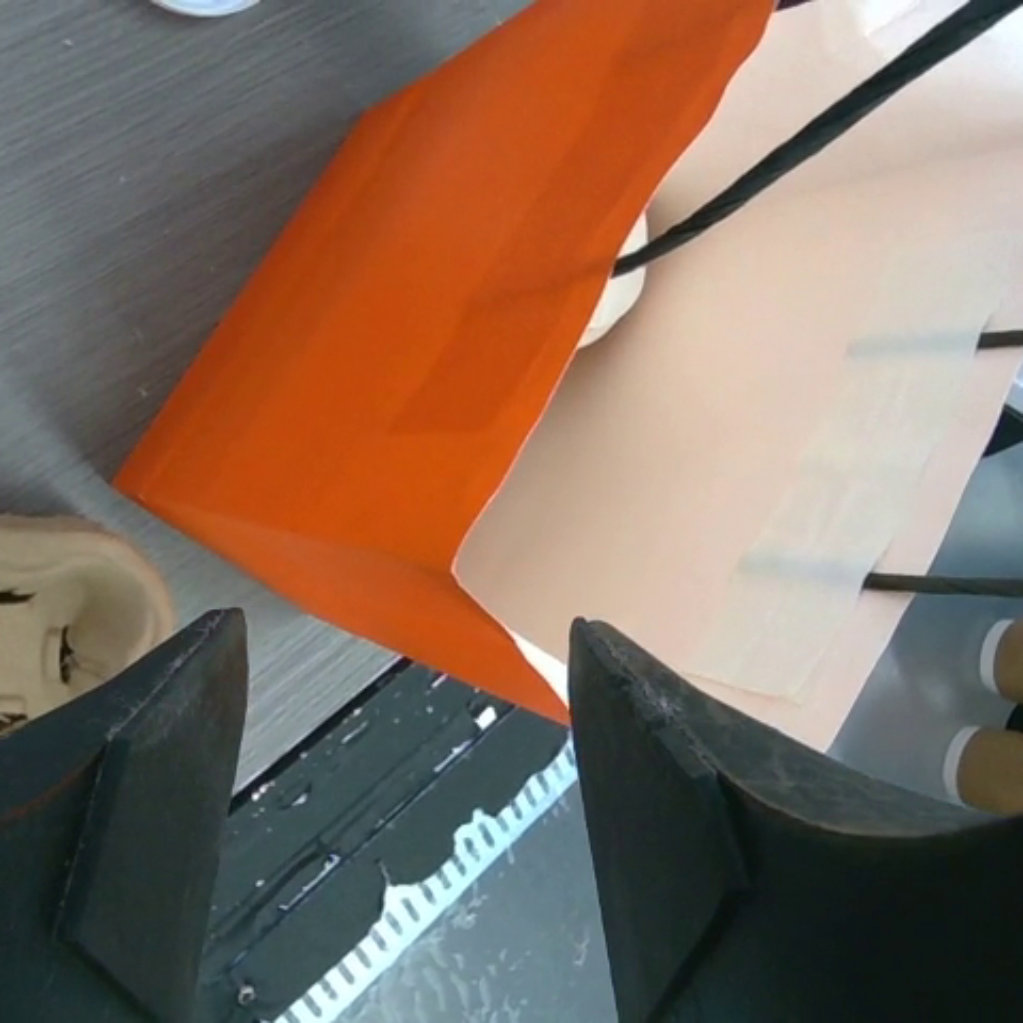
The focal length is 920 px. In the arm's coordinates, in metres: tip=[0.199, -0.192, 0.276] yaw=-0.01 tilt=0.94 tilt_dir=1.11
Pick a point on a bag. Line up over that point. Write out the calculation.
Bag: pixel (467, 484)
Where the gripper would land: (124, 543)
Gap right in the picture: about 0.023 m
Gap up in the picture: about 0.023 m
Picture right, in the arm's axes = (cos(yaw), sin(yaw)) = (cos(-0.01), sin(-0.01)) = (1.000, -0.010)
Picture up, in the arm's axes = (-sin(yaw), cos(yaw)) = (0.010, 1.000)
Move = gap right * picture right + gap up * picture up = 0.023 * (1.000, -0.010) + 0.023 * (0.010, 1.000) = (0.023, 0.023) m
Target = tip + move = (0.199, -0.192) + (0.023, 0.023) = (0.222, -0.169) m
Distance to move = sqrt(0.023^2 + 0.023^2) = 0.033 m
Lined up already (within 0.02 m)? 0.033 >= 0.02, so no
